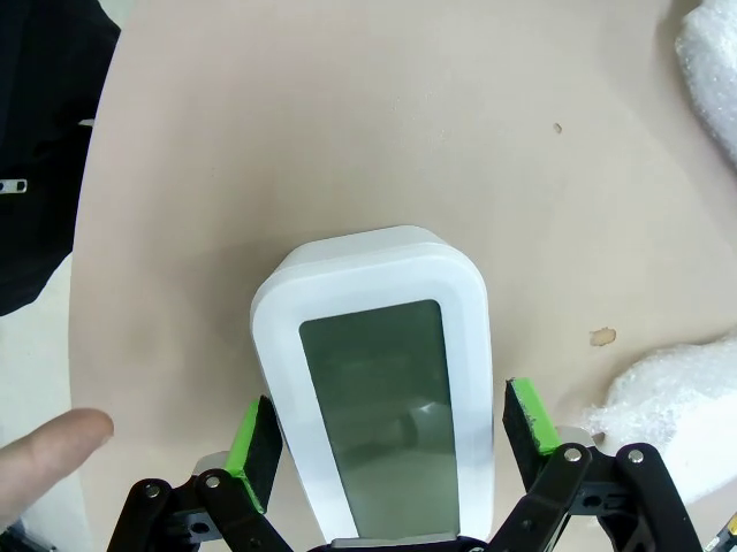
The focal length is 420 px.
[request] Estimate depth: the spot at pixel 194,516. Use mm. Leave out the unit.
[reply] 91
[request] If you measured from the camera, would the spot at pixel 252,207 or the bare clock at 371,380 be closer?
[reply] bare clock at 371,380
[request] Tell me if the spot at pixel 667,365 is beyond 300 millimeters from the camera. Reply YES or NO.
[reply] NO.
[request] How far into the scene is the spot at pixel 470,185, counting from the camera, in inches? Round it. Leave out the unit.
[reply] 6
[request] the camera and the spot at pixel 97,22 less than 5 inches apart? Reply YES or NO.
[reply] NO.
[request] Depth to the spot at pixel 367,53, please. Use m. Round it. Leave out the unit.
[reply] 0.13
